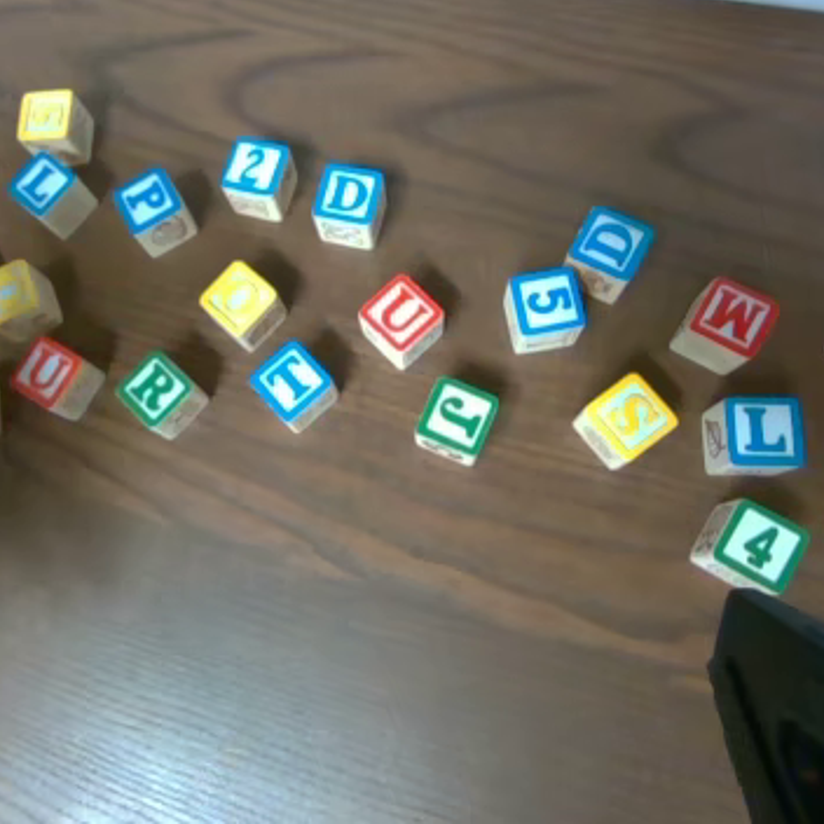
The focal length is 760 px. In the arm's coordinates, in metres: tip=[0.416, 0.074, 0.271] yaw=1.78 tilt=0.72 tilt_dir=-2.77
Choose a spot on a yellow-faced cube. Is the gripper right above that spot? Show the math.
Yellow-faced cube: pixel (626, 417)
Going straight down, the gripper lands at: (390, 635)
Gap right in the picture ≈ 0.107 m
Gap up in the picture ≈ 0.093 m
Picture right, in the arm's axes = (cos(yaw), sin(yaw)) = (cos(1.78), sin(1.78)) = (-0.208, 0.978)
Picture up, in the arm's axes = (-sin(yaw), cos(yaw)) = (-0.978, -0.208)
Move = gap right × picture right + gap up × picture up = 0.107 × (-0.208, 0.978) + 0.093 × (-0.978, -0.208) = (-0.113, 0.085) m
Target = tip + move = (0.416, 0.074) + (-0.113, 0.085) = (0.303, 0.159) m
Distance to move = √((-0.113)² + 0.085²) = 0.141 m
Lined up (within 0.02 m)? 0.141 ≥ 0.02, so no
